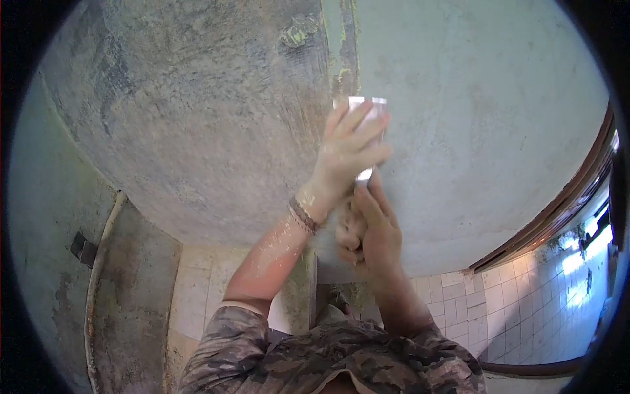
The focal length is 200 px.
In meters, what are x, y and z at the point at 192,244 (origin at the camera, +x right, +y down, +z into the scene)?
(-0.550, 0.198, 0.758)

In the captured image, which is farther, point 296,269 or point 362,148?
point 296,269

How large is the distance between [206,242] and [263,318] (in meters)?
0.602

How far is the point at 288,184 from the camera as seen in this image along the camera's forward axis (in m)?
0.395

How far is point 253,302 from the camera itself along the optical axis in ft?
0.897

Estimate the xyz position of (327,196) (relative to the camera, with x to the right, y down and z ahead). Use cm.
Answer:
(1.4, -0.4, 26.8)

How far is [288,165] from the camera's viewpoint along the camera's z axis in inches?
13.88

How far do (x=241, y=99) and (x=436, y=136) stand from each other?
307mm

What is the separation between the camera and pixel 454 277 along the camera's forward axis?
3.935 feet

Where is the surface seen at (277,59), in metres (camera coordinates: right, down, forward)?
(-0.046, -0.167, 0.196)

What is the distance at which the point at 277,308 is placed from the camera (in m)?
0.594

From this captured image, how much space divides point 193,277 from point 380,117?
2.803ft

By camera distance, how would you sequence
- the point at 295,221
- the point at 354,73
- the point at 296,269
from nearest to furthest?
the point at 354,73
the point at 295,221
the point at 296,269

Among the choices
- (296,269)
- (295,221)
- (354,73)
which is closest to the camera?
(354,73)

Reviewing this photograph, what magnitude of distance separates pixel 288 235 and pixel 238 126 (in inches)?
7.16

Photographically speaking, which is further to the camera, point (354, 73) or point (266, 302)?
point (266, 302)

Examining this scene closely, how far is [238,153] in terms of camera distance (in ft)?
1.073

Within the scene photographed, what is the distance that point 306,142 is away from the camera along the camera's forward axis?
1.015 ft

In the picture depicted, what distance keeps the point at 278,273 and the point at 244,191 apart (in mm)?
211

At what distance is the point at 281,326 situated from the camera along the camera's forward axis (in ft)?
1.826

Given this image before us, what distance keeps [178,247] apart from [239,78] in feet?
2.602

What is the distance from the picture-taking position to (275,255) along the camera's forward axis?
0.282 meters
